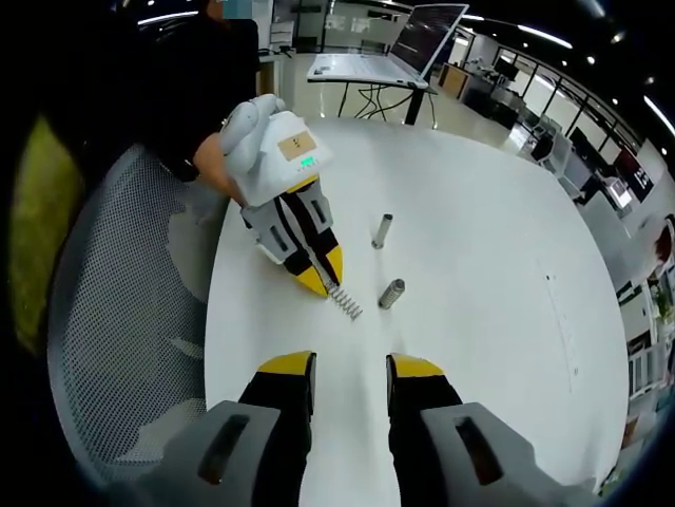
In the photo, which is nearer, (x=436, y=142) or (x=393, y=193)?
(x=393, y=193)

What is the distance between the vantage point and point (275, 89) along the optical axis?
1612 mm

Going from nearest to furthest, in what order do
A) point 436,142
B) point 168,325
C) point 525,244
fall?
point 168,325, point 525,244, point 436,142

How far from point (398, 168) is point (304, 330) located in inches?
13.43

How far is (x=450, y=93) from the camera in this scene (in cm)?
354.0

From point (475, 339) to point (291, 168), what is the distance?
287 mm

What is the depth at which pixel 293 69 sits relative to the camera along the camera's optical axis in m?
1.642

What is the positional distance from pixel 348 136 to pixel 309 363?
1.573 ft

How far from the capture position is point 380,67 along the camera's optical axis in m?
0.416

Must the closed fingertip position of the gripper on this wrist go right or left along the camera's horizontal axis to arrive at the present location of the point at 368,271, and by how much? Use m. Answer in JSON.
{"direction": "right", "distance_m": 0.024}

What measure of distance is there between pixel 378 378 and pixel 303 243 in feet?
0.606

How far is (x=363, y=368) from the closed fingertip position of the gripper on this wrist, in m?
0.111

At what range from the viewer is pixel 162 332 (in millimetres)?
186

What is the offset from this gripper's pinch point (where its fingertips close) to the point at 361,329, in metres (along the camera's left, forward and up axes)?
(-0.012, 0.117, -0.018)

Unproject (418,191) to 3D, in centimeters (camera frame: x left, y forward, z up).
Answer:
(-12.9, 37.7, 12.0)

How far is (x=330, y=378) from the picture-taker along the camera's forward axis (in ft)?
0.691

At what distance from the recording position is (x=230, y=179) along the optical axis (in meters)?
0.167

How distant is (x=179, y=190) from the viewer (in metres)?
0.237

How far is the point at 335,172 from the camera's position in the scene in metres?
0.376

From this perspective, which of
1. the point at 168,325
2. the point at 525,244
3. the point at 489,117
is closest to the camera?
the point at 168,325

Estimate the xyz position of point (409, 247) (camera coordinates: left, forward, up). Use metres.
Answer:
(-0.090, 0.309, 0.015)

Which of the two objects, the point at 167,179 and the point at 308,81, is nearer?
the point at 167,179

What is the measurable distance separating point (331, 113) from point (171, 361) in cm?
271.9

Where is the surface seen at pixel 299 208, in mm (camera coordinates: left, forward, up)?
(49, 221, 51)

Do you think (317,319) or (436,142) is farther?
(436,142)

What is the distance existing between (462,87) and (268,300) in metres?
5.275

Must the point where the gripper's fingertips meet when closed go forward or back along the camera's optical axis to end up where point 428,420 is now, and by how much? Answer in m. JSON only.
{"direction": "back", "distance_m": 0.075}
